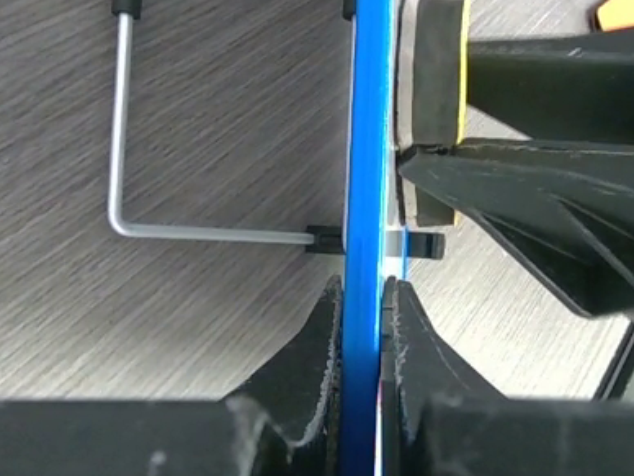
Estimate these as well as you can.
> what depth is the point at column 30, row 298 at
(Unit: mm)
225 millimetres
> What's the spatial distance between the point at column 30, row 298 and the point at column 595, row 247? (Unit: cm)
18.1 centimetres
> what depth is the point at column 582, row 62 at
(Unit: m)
0.158 metres
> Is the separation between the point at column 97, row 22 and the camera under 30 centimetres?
yes
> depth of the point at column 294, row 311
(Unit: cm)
29.9 centimetres
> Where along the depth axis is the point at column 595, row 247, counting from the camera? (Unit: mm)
168 millimetres
